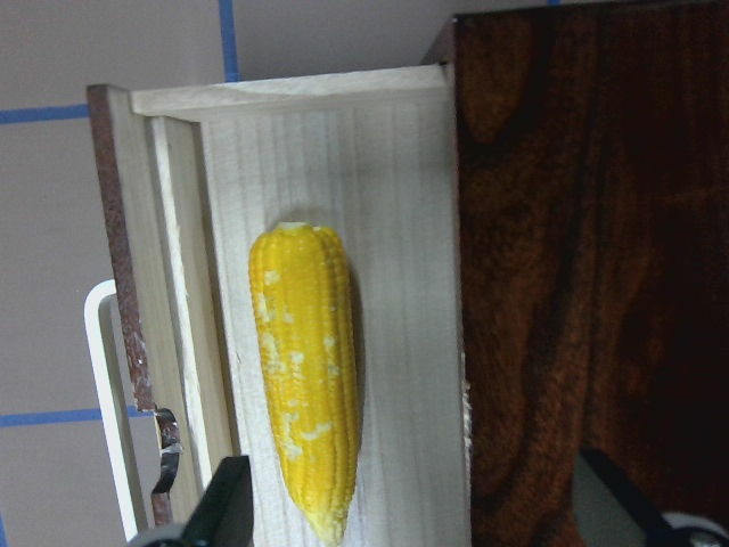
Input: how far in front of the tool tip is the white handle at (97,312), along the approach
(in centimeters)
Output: 10.6 cm in the pointing direction.
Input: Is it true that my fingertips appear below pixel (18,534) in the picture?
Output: No.
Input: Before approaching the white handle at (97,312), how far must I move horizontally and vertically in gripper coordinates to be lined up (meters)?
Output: Move 0.148 m left and 0.027 m up.
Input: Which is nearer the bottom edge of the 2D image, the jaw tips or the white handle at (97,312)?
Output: The jaw tips are closer to the bottom edge than the white handle at (97,312).
